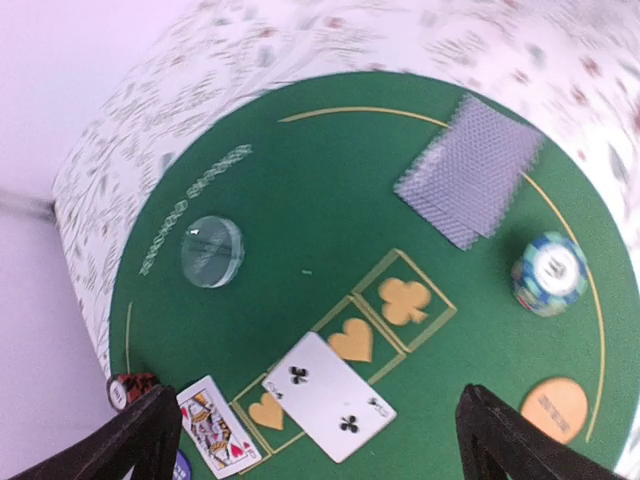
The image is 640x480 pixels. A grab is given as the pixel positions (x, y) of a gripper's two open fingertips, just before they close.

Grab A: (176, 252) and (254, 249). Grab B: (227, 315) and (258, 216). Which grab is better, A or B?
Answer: A

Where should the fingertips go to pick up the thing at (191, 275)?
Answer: [[203, 299], [222, 205]]

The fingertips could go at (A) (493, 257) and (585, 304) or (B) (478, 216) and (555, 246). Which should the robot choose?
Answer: A

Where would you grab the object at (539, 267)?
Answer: [[532, 225], [550, 331]]

